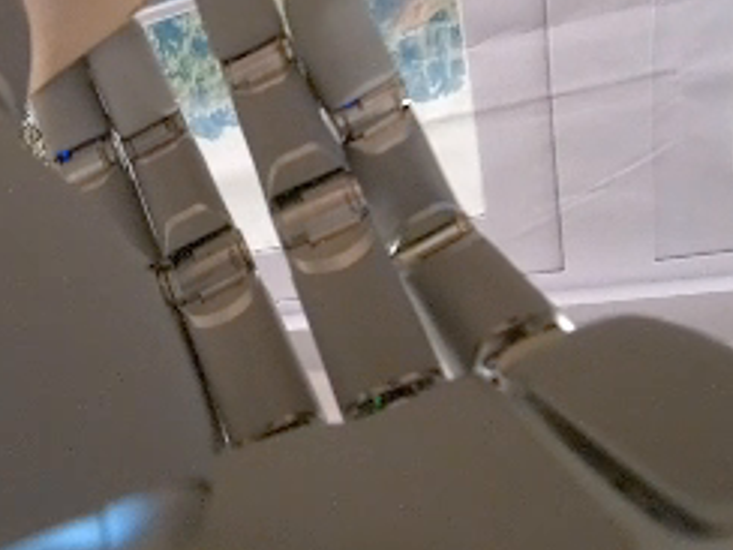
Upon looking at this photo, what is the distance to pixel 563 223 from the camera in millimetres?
556

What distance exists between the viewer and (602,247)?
0.568 meters

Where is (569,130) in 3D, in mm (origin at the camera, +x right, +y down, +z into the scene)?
(128, -91, 515)

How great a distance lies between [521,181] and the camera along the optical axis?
0.536 meters

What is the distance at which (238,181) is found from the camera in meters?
0.538

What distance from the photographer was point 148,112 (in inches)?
4.98

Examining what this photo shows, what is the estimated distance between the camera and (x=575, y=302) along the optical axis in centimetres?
59.6

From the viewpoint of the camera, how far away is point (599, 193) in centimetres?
54.1

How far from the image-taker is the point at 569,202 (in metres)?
0.546

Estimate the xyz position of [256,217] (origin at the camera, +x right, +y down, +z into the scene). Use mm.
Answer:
(-93, -44, 557)

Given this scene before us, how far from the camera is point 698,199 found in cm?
54.4
